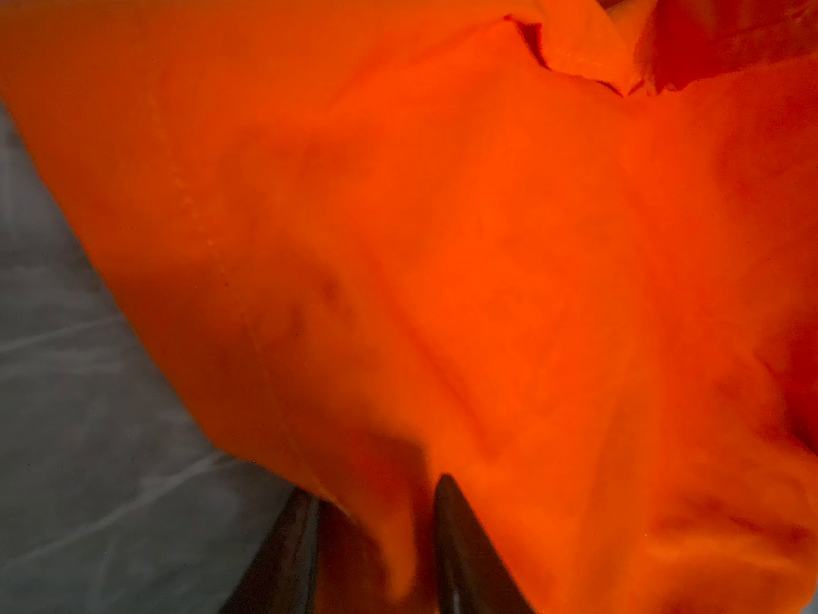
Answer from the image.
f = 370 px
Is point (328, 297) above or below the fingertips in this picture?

Above.

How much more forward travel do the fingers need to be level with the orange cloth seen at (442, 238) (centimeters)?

3.9 centimeters.

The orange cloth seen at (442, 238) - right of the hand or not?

Yes.

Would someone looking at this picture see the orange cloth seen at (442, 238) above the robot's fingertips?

Yes.

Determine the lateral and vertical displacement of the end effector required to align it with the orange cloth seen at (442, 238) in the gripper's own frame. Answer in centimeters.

Right: 2.0 centimeters, then up: 5.1 centimeters.

